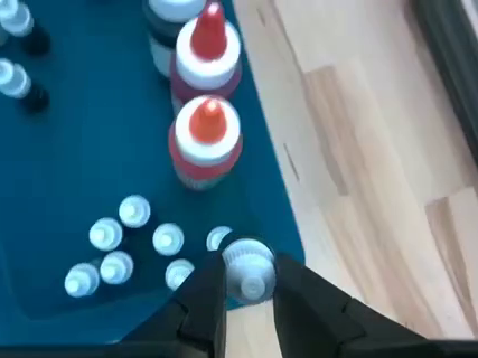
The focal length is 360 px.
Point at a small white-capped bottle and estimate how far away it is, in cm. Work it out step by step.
Location: (105, 229)
Opposite edges: (88, 234), (122, 234)
Apparent size = 122 - 88 = 34 px
Real size ≈ 1.9 cm
Depth = focal length * real size / apparent size = 360 * 1.9 / 34 = 20.1 cm
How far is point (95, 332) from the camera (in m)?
0.237
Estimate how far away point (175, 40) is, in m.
0.182
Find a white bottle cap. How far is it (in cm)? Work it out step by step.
Location: (118, 264)
Opposite edges: (116, 251), (116, 284)
Apparent size = 284 - 251 = 33 px
Real size ≈ 1.9 cm
Depth = focal length * real size / apparent size = 360 * 1.9 / 33 = 20.7 cm
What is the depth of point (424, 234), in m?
0.255
